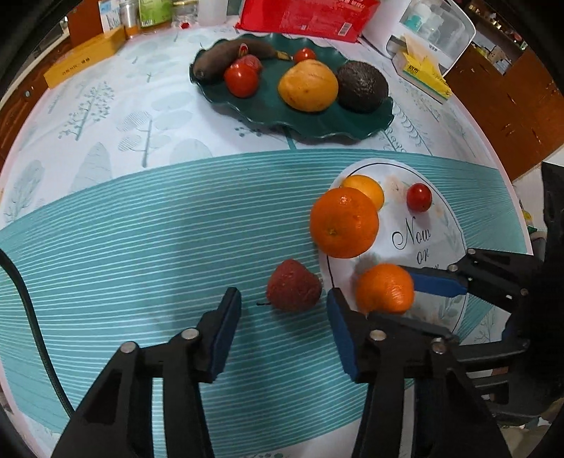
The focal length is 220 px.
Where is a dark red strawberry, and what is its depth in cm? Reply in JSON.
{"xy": [293, 285], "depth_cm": 11.7}
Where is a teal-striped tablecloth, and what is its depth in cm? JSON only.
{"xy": [141, 229], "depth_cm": 13.1}
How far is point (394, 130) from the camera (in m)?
0.225
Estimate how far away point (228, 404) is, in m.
0.108
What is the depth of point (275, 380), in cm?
12.0
